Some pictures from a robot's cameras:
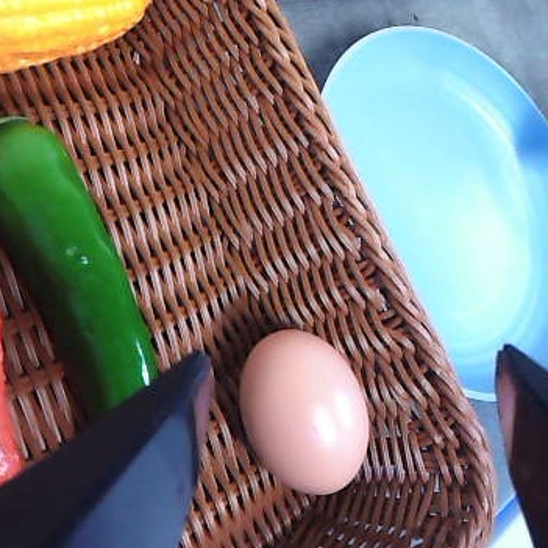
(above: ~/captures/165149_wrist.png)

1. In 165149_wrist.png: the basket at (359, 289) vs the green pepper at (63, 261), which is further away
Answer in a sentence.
The farther one is the basket.
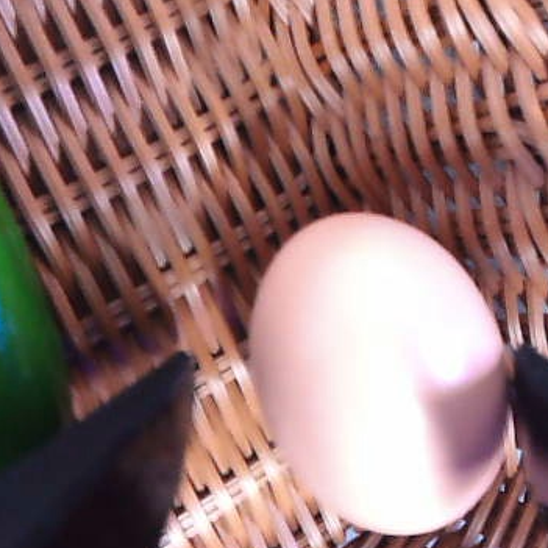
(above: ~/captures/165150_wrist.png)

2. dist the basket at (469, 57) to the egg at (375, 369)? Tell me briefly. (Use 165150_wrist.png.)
~5.3 cm
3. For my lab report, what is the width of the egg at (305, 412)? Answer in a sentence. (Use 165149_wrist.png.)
It measures about 4.6 cm.
